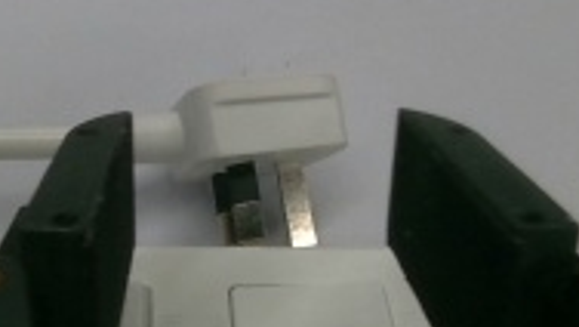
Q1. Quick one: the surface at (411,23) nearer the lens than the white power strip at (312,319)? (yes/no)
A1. no

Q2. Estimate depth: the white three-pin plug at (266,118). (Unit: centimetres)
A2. 13.9

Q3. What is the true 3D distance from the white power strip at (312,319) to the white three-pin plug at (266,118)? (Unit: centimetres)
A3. 4.2

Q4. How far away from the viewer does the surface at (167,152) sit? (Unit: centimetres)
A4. 14.2

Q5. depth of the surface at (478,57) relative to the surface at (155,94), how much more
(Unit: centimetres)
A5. 3.7

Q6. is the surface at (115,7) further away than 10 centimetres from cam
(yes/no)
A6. yes

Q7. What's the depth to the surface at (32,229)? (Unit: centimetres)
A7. 6.9

